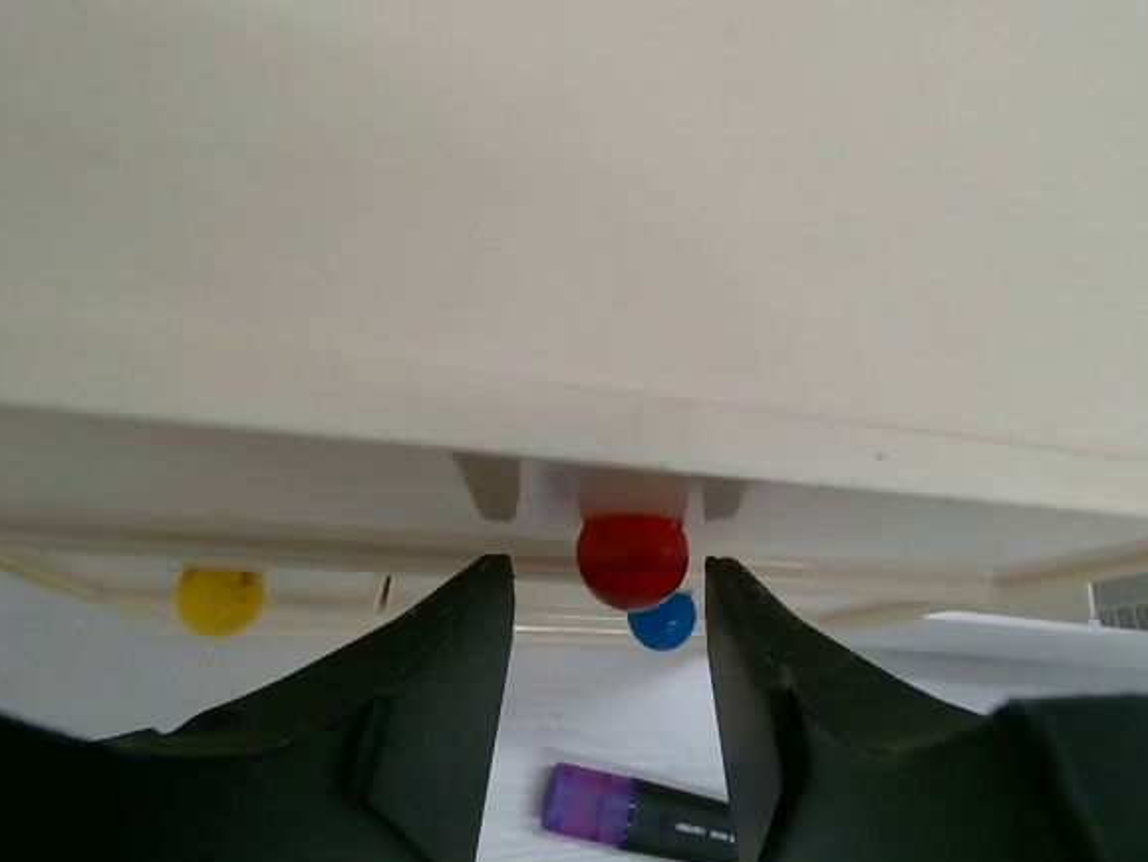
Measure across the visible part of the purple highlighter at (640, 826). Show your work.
Actual size ≈ 2.7 cm
Endpoints: (635, 852), (651, 783)
Apparent size = √((651 − 635)² + (852 − 783)²) = 71 px
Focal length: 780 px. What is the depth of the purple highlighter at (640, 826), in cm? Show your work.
Distance from the camera = focal length × actual size ÷ apparent size = 780 × 2.7 ÷ 71 = 29.7 cm
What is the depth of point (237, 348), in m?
0.081
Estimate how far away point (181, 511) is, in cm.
11.8
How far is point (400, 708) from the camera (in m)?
0.080
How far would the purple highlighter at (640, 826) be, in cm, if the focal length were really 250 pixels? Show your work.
Distance from the camera = focal length × actual size ÷ apparent size = 250 × 2.7 ÷ 71 = 9.5 cm
